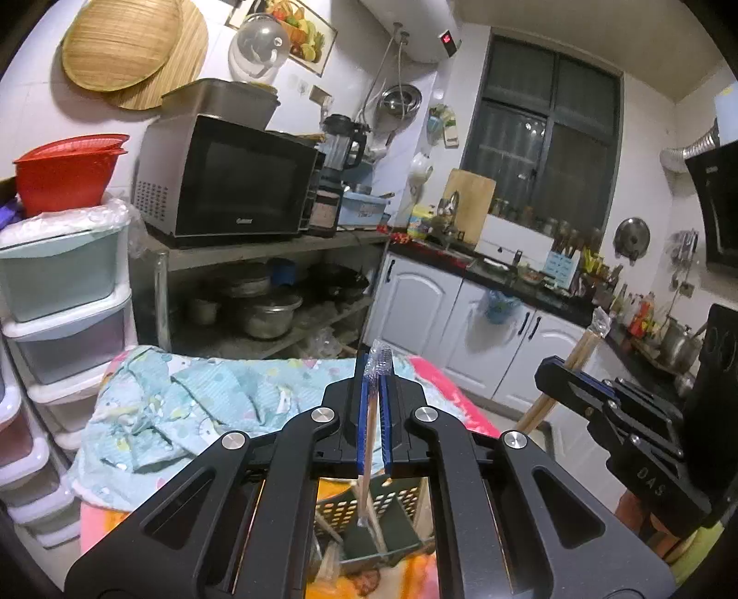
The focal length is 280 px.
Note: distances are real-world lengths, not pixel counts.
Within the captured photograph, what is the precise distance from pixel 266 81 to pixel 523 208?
5.605 feet

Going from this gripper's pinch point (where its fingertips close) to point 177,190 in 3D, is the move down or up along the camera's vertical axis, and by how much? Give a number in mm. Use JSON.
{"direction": "up", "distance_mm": 238}

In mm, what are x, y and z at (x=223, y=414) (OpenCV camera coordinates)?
(-228, 191, 378)

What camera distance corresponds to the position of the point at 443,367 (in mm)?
1507

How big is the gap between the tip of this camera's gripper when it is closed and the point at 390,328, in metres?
1.48

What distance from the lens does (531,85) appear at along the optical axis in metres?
1.47

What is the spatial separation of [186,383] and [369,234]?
103.1 centimetres

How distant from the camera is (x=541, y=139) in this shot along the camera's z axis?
1570 millimetres

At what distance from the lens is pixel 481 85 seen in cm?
156.4

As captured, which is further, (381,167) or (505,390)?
(381,167)

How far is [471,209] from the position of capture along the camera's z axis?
174.8 centimetres

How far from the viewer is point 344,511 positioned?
9.79 inches

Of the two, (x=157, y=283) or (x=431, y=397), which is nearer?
(x=157, y=283)

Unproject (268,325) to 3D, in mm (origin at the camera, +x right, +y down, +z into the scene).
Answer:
(-323, 103, 874)

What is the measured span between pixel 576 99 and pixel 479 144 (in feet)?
3.13

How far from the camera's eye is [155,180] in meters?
0.48

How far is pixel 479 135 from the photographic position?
69.96 inches

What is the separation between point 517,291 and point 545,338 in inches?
11.40

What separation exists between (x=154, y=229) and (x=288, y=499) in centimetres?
73.0

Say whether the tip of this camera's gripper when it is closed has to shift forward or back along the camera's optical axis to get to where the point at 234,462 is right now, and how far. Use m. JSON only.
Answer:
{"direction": "back", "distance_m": 0.073}

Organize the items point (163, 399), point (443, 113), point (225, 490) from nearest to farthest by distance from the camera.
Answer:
1. point (225, 490)
2. point (163, 399)
3. point (443, 113)

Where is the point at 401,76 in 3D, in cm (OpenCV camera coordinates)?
(21.1, -141.0, 145.2)

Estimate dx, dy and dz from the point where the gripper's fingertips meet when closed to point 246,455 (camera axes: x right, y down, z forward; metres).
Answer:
(-0.032, 0.008, -0.069)

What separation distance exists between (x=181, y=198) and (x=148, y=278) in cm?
46.3

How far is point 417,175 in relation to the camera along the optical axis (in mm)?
1655

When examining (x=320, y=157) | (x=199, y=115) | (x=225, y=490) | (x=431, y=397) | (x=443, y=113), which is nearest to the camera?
(x=225, y=490)
